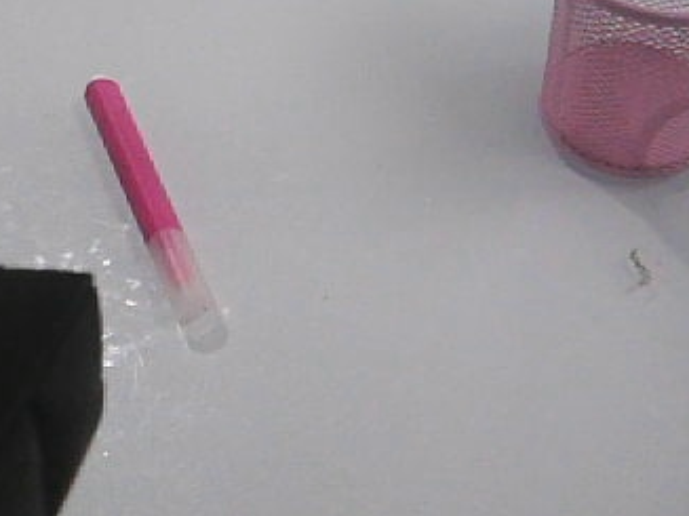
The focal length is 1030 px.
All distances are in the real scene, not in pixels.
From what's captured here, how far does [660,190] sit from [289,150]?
0.162 m

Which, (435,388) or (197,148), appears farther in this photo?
(197,148)

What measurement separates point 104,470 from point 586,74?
232 mm

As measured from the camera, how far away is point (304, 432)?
38.6 cm

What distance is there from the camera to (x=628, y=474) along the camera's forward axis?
369 mm

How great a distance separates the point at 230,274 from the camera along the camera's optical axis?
0.425 meters

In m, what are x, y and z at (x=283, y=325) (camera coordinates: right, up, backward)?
(-0.023, -0.026, -0.411)

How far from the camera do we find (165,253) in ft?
1.382

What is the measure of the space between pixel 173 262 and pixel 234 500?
0.098m

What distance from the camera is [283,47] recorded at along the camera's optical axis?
0.495 meters

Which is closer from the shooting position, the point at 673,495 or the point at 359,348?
the point at 673,495

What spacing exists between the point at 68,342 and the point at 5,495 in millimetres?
17

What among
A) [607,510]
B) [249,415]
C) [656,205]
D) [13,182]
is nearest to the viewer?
[607,510]

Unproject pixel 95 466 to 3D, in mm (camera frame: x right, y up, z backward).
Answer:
(-86, -71, -384)

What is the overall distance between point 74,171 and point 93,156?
0.010 metres

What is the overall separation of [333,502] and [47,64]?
256 millimetres

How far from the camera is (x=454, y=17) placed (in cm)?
49.9

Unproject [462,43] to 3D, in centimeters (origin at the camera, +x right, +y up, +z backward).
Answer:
(5.7, 10.3, -48.9)

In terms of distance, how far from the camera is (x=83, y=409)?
0.107m

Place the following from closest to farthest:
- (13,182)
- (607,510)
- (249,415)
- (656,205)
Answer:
(607,510) < (249,415) < (656,205) < (13,182)

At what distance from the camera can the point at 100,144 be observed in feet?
1.531

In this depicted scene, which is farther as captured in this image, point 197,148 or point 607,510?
point 197,148

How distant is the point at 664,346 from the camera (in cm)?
39.4
